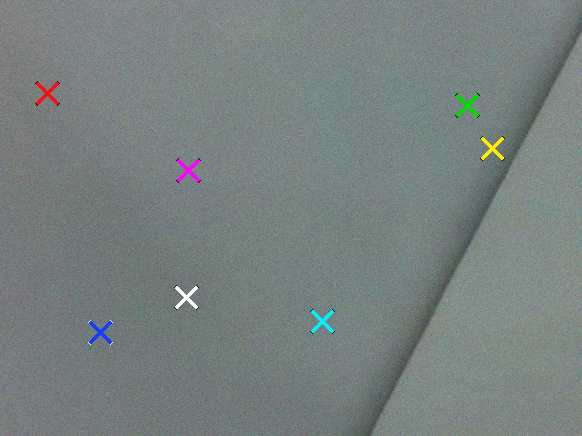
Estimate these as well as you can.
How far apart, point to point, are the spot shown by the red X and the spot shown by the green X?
around 21.9 cm
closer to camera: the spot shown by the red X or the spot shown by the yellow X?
the spot shown by the red X
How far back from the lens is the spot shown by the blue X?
around 36.5 cm
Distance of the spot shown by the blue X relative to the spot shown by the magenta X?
around 6.0 cm
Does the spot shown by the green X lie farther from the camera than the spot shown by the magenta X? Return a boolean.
true
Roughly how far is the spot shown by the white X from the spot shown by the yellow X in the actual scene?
around 19.0 cm
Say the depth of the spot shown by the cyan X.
around 44.6 cm
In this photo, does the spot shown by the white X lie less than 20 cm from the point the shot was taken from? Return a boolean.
false
